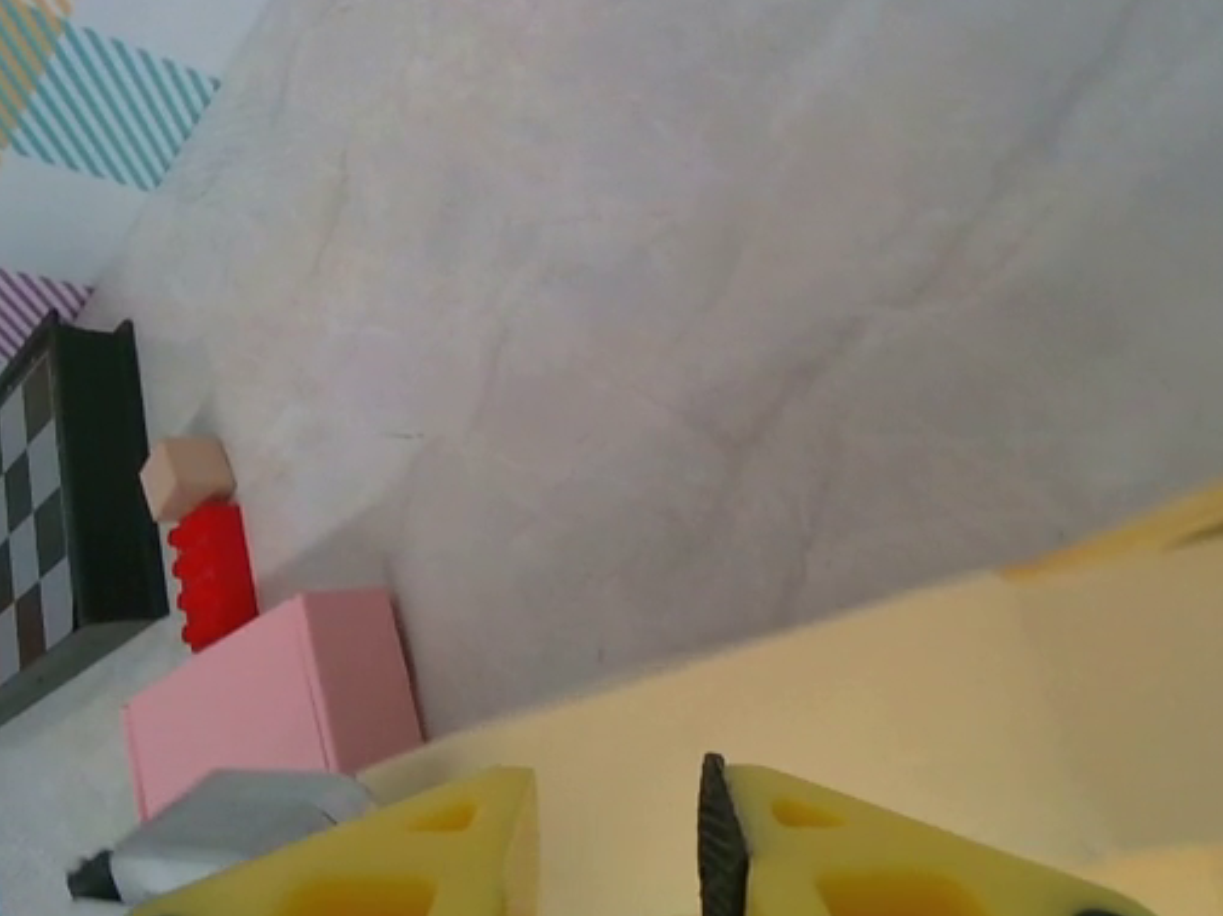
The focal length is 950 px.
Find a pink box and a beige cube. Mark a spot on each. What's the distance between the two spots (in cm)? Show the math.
Pink box: pixel (308, 689), depth ≈ 33.6 cm
Beige cube: pixel (185, 476), depth ≈ 44.8 cm
Gap across the image ≈ 11.9 cm
Depth gap = 44.8 - 33.6 = 11.2 cm
Total distance = sqrt(gap across the image^2 + depth gap^2) = sqrt(11.9^2 + 11.2^2) = 16.3 cm
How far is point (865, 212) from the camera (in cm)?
25.8
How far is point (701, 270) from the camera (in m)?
0.292
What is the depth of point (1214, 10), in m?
0.207
